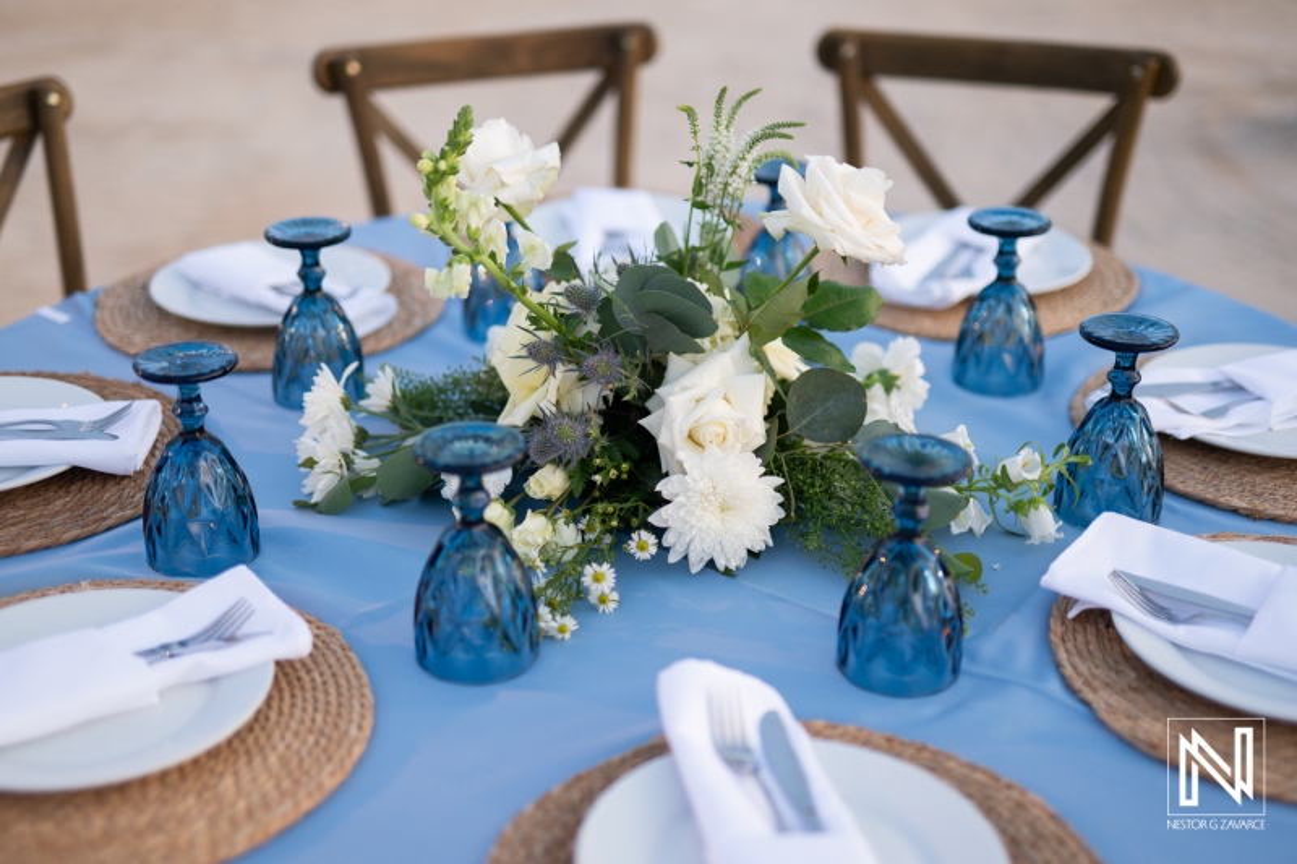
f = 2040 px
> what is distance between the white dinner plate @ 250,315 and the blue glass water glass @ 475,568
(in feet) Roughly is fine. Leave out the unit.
2
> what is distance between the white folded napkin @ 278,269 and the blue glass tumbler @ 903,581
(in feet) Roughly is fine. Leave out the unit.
3
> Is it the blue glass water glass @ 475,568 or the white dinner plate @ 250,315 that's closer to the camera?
blue glass water glass
